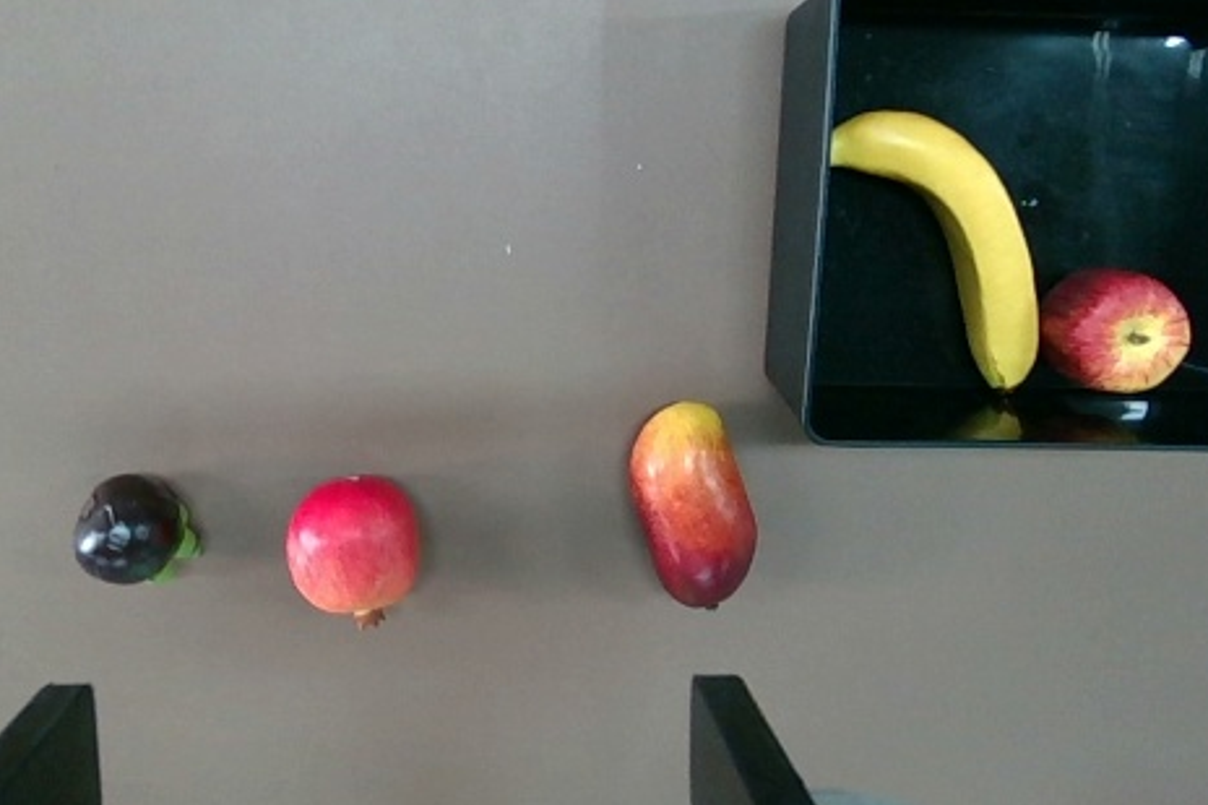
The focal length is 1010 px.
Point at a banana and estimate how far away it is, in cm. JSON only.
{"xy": [909, 147], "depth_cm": 54.7}
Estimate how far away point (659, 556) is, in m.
0.584
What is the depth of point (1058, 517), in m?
0.622
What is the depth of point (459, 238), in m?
0.589
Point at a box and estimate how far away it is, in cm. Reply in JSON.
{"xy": [1118, 87], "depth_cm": 58.1}
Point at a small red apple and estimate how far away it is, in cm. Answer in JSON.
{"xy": [1112, 324], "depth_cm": 53.8}
